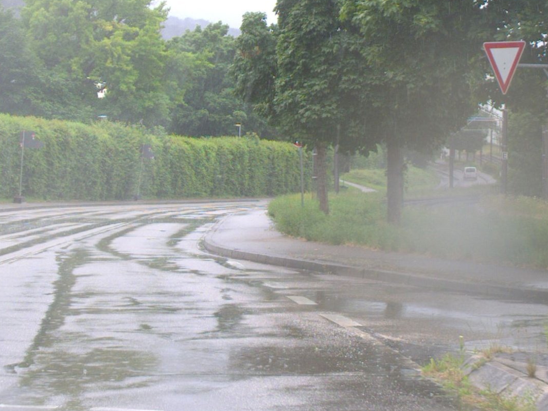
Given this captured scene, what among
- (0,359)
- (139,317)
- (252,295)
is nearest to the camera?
(0,359)

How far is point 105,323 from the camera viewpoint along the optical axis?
56.6ft

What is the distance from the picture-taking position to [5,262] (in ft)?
93.2

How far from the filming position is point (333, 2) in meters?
37.3

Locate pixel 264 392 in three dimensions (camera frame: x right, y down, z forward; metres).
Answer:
(-0.07, 1.30, 12.37)

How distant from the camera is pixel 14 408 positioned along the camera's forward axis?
11389mm

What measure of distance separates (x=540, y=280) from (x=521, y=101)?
18.8 feet

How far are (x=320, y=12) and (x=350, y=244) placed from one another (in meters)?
6.12

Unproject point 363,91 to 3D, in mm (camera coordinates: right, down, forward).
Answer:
(1879, -2369, 37133)

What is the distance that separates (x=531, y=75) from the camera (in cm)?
2482

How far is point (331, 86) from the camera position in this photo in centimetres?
3705

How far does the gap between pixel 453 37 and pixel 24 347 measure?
14361 mm

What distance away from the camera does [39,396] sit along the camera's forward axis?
1199 cm

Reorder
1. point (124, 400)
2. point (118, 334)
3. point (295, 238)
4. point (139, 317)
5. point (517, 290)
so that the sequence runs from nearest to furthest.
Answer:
point (124, 400) < point (118, 334) < point (139, 317) < point (517, 290) < point (295, 238)

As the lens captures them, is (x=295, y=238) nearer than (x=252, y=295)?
No

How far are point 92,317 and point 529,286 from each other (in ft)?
24.8

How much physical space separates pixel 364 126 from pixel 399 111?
9.73 feet

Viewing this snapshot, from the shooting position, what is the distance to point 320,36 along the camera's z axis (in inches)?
1472

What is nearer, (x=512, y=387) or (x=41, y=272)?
(x=512, y=387)

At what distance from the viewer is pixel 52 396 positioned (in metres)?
11.6

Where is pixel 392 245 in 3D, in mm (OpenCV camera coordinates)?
(2140, 712, 32001)

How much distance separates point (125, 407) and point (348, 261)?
17.4 m

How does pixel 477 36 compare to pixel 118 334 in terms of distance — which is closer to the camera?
pixel 118 334
